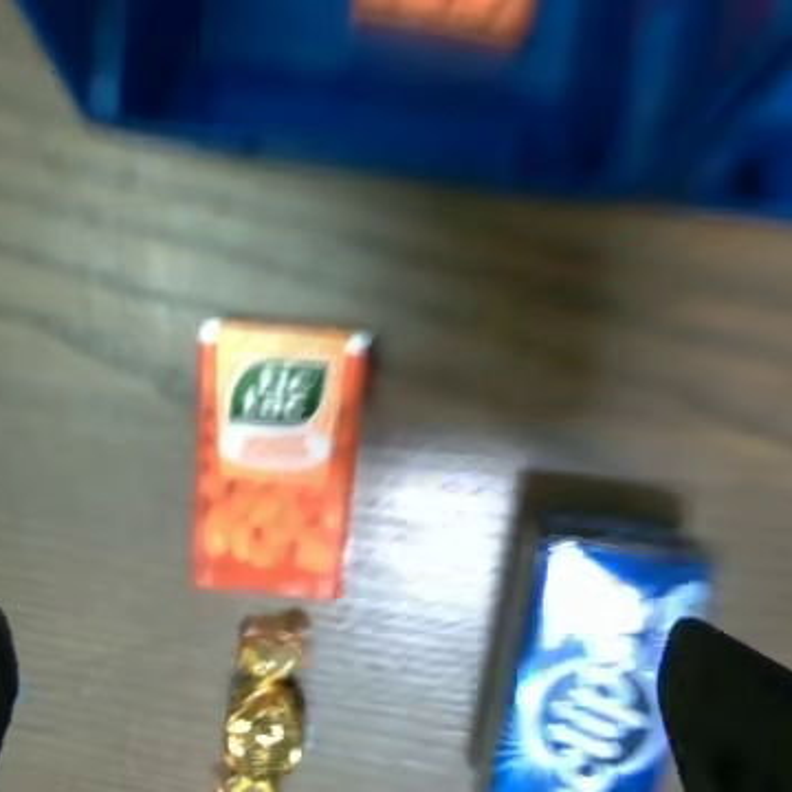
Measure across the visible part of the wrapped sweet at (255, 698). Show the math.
Actual span ≈ 2.0 cm
Endpoints: (229, 695), (305, 705)
Apparent span = sqrt((305 - 229)^2 + (705 - 695)^2) = 77 px
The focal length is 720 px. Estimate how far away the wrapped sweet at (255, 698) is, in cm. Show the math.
Distance = focal length * actual span / apparent span = 720 * 2.0 / 77 = 18.7 cm
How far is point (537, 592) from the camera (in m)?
0.160
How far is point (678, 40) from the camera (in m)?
0.115
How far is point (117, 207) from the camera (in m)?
0.171
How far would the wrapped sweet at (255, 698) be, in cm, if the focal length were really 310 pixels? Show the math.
Distance = focal length * actual span / apparent span = 310 * 2.0 / 77 = 8.1 cm
